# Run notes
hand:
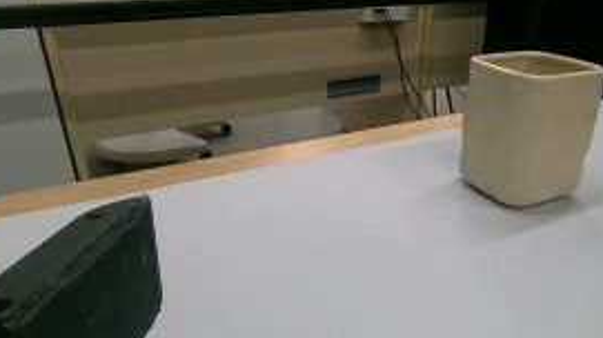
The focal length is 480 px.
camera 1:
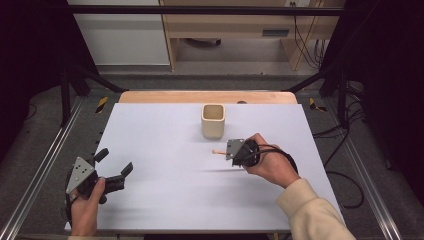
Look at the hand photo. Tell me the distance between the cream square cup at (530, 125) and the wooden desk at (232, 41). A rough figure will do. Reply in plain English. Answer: Close to 123 cm.
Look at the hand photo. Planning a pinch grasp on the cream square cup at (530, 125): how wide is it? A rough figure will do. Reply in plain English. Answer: About 10 cm.
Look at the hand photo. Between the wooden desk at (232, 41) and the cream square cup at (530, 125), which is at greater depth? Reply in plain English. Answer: Looks like the wooden desk.
